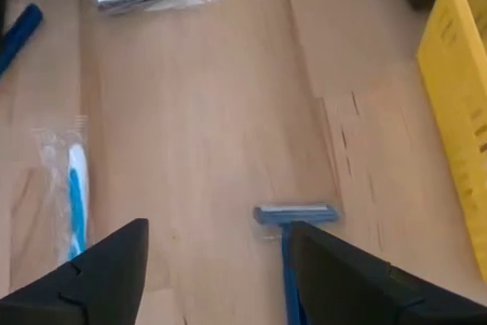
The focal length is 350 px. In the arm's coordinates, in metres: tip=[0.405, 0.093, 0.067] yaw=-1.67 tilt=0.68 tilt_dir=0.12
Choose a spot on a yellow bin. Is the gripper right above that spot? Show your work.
Yellow bin: at (472, 45)
Where the gripper would land: (238, 251)
Gap right in the image ≈ 0.095 m
Gap up in the image ≈ 0.072 m
Image right, in the arm's axes = (cos(yaw), sin(yaw)) = (cos(-1.67), sin(-1.67)) = (-0.099, -0.995)
Image up, in the arm's axes = (-sin(yaw), cos(yaw)) = (0.995, -0.099)
Move = gap right × image right + gap up × image up = 0.095 × (-0.099, -0.995) + 0.072 × (0.995, -0.099) = (0.062, -0.102) m
New position = tip + move = (0.405, 0.093) + (0.062, -0.102) = (0.467, -0.009) m
Length of the move = √(0.062² + (-0.102)²) = 0.119 m
Lined up (within 0.02 m)? 0.119 ≥ 0.02, so no
